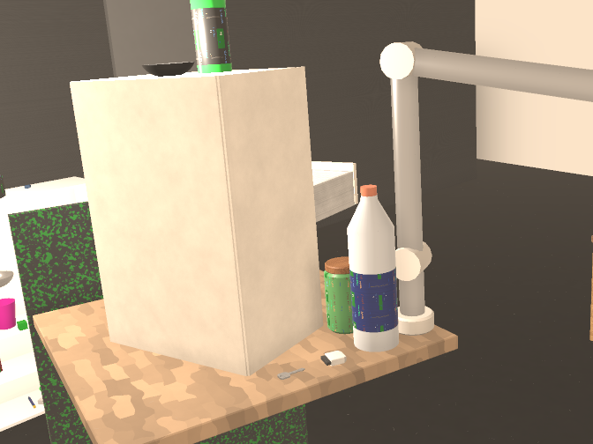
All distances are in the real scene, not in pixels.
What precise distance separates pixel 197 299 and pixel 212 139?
11.97 inches

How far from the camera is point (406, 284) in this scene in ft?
4.370

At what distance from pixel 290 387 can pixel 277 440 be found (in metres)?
0.928

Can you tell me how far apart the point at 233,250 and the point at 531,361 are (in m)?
1.932

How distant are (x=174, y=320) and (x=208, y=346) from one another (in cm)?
9.0

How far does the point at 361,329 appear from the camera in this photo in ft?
4.214

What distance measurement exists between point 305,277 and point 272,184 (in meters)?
0.220

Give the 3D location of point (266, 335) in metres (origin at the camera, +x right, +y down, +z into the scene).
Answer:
(-0.054, 0.210, 1.266)

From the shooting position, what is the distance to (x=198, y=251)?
1.223m

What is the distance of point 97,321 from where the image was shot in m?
1.559

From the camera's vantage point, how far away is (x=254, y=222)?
1.209 meters

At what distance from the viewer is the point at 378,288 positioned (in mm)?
1252

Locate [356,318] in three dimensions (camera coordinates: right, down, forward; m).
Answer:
(0.114, 0.183, 1.288)

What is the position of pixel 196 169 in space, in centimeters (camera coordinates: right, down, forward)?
(-17.1, -9.0, 117.7)

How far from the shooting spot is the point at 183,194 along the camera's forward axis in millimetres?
1209

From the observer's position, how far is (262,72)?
1193 millimetres

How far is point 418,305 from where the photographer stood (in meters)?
1.341
